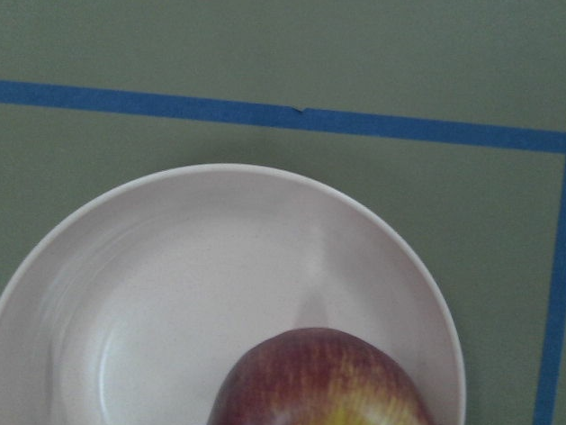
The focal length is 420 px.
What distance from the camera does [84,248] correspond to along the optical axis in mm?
171

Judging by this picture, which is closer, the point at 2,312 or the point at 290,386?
the point at 290,386

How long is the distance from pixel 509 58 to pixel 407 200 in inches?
3.11

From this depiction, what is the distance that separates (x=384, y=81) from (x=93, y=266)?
0.151 meters

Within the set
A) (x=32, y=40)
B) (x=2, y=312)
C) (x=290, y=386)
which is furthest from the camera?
(x=32, y=40)

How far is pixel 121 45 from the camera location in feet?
0.604

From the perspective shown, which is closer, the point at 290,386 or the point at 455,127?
the point at 290,386

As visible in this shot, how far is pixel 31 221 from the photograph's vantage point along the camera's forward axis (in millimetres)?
188

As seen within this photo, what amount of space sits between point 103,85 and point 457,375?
19.7cm

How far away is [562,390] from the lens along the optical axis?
20.0 centimetres

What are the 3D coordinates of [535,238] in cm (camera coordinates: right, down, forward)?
(11.8, 1.2, 19.5)

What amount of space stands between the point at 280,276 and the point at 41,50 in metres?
0.145

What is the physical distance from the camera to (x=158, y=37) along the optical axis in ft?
0.605

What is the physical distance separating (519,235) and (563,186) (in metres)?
0.030

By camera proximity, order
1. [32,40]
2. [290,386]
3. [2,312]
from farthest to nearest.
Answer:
[32,40], [2,312], [290,386]

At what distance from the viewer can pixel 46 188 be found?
0.187m

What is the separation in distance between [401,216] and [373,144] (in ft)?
0.117

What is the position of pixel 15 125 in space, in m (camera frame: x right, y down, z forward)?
(-0.118, -0.039, 0.185)

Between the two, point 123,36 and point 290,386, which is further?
point 123,36

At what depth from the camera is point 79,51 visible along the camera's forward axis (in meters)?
0.184

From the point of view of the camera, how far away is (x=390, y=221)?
0.632 ft

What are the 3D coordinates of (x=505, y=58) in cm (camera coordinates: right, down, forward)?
(10.1, -7.0, 18.9)

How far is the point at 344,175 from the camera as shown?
7.51 inches
